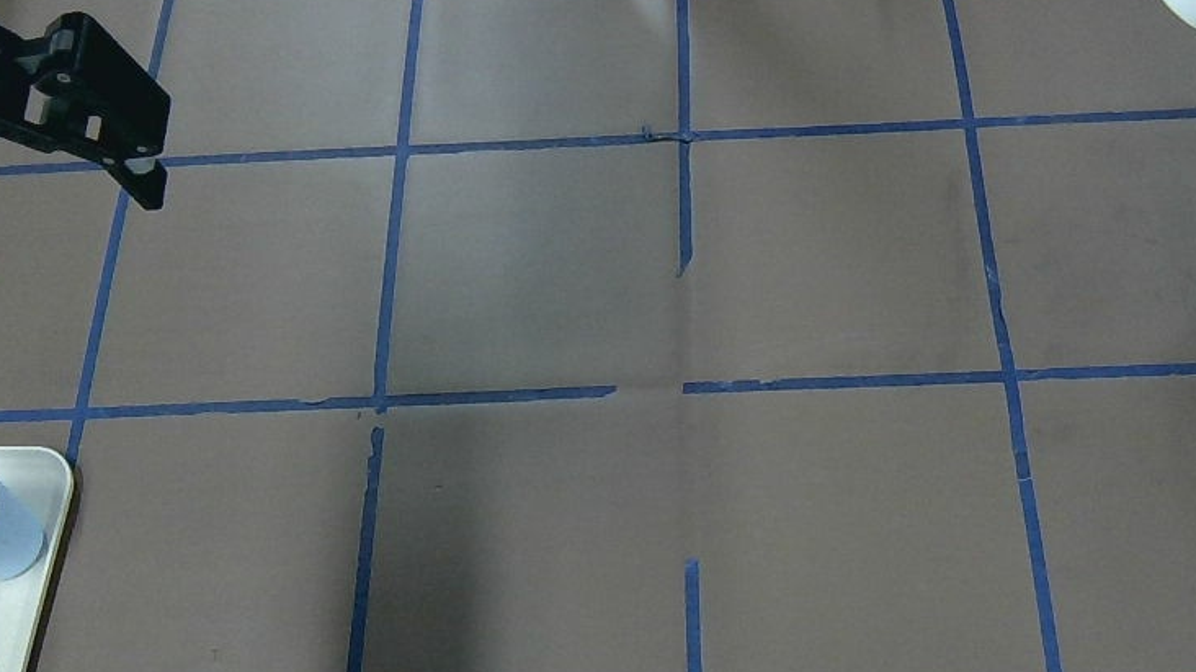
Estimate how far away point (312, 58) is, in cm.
104.1
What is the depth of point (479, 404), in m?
0.888
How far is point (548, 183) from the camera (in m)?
0.971
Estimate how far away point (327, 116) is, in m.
1.013
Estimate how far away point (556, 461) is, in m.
0.868
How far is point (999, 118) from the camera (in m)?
0.973
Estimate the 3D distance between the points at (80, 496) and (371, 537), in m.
0.230
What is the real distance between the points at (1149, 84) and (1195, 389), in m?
0.289
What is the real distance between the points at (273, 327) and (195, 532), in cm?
17.8
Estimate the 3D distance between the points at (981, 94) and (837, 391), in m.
0.315
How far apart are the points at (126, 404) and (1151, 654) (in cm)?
78.8
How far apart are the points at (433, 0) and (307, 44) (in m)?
0.122
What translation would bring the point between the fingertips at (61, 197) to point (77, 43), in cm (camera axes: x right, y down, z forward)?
5.7, -4.0, -9.7
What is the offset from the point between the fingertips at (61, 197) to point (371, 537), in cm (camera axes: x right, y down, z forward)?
6.0, 19.3, 32.4
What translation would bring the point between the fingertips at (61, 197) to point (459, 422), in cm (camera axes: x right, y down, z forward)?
12.0, 10.9, 35.6
